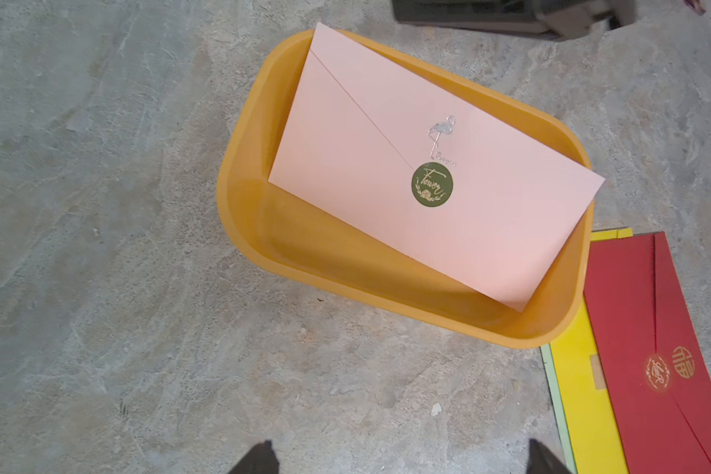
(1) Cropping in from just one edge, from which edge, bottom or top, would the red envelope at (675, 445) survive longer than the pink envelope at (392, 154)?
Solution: Top
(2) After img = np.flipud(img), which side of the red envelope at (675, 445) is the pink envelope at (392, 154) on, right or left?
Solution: Left
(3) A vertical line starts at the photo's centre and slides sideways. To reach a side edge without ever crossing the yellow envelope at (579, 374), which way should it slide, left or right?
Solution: Left
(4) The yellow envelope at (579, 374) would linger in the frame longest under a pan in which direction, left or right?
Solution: Right
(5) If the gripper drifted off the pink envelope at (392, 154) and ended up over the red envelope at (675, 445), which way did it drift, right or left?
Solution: Right
